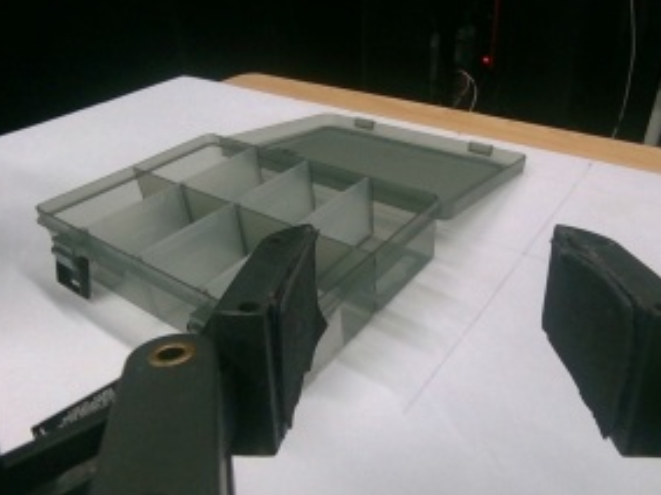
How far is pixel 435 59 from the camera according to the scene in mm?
1788

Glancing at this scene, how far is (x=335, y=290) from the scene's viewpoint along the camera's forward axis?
0.729ft

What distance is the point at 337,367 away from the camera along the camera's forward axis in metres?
0.238

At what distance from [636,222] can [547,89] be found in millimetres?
1493

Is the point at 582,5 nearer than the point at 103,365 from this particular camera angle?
No

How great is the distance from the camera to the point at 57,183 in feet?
1.428

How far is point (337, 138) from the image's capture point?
1.493 ft

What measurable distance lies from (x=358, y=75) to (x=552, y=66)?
0.629 metres

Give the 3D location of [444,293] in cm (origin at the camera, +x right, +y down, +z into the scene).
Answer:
(6.3, 2.5, 27.5)

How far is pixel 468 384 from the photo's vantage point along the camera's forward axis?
8.69 inches

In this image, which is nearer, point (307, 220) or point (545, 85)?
point (307, 220)

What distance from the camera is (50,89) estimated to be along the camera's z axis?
3.206ft

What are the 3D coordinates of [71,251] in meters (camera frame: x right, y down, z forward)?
(-0.137, 0.002, 0.289)

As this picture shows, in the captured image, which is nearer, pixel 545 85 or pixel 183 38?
pixel 183 38

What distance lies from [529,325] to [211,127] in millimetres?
377

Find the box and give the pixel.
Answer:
[237,201]

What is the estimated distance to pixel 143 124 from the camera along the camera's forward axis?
1.738 feet

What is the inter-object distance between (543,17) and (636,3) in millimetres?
272
